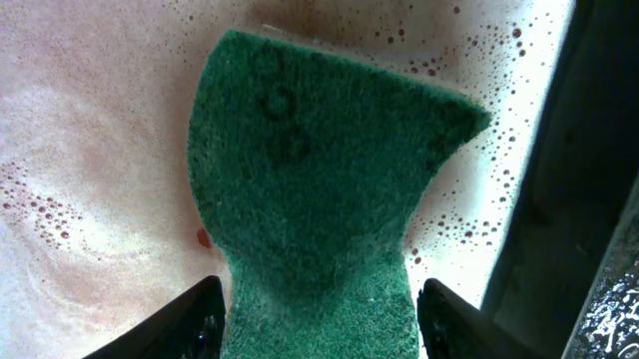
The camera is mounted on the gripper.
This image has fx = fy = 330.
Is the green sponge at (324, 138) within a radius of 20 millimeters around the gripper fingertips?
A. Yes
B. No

B.

